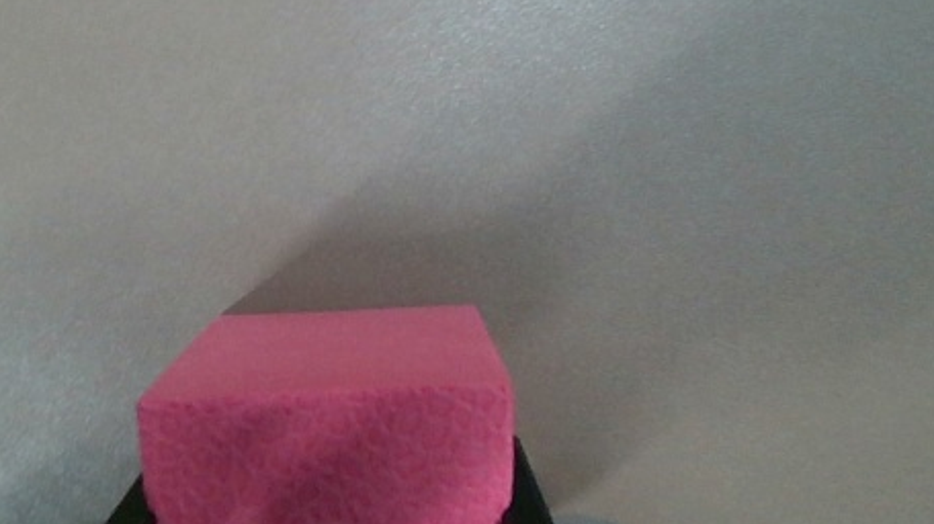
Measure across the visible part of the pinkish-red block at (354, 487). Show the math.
Real size ≈ 5.7 cm
Edge pixels: (146, 487), (508, 487)
Size in the image = 508 − 146 = 362 px
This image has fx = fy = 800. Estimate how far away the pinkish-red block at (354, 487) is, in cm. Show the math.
Distance = focal length × real size / size in the image = 800 × 5.7 / 362 = 12.6 cm
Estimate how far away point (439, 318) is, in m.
0.170
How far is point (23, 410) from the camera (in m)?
0.182
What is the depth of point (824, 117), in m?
0.179
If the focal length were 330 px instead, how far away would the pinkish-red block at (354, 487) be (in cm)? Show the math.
Distance = focal length × real size / size in the image = 330 × 5.7 / 362 = 5.2 cm
